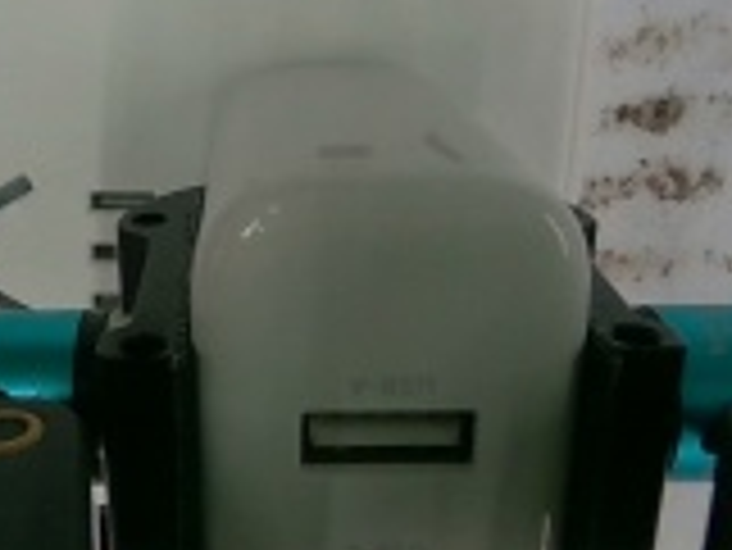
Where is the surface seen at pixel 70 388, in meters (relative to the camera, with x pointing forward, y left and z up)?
(0.080, 0.025, -0.009)

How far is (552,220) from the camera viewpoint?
76 mm

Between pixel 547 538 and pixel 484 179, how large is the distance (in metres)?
0.032

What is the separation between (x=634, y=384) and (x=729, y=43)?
92 mm

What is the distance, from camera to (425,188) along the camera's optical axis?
0.073 meters

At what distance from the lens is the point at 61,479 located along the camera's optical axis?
65 mm

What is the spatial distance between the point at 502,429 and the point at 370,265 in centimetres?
1.8

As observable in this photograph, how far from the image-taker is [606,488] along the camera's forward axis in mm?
83

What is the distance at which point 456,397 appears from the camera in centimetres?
7.9

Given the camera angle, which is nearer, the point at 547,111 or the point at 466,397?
the point at 466,397

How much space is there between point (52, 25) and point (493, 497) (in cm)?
7.0

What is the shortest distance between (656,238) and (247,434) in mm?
101

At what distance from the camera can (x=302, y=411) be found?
3.06 inches

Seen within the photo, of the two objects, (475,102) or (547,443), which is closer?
(547,443)

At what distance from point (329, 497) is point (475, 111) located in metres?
0.057

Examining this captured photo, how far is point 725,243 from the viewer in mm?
163

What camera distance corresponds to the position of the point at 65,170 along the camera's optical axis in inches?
4.51

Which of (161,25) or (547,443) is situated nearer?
(547,443)

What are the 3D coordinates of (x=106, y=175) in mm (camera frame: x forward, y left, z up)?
(116, 31, 12)

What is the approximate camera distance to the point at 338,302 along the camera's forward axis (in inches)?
2.94

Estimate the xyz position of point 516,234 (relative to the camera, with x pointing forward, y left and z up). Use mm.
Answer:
(75, -11, 3)
